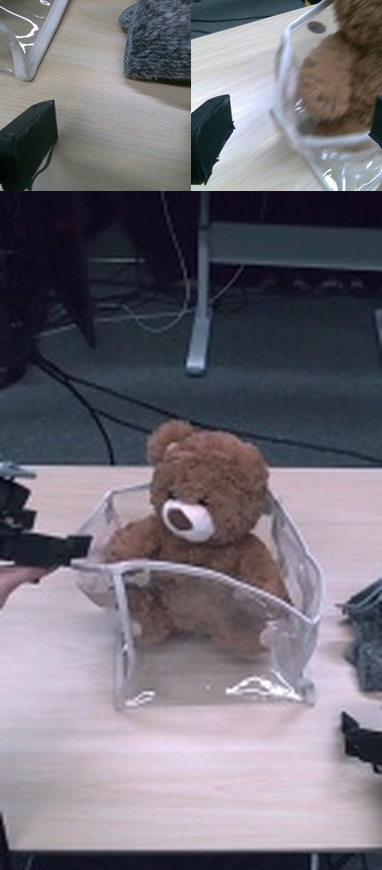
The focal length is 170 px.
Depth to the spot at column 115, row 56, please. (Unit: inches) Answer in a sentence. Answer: The depth of the spot at column 115, row 56 is 5.1 inches.
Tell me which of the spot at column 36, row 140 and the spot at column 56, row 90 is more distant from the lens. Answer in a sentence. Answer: From the camera's viewpoint, the farther of the spot at column 36, row 140 and the spot at column 56, row 90 is the spot at column 56, row 90.
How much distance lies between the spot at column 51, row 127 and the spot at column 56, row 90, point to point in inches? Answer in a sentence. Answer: distance from the spot at column 51, row 127 to the spot at column 56, row 90 is roughly 1.7 inches
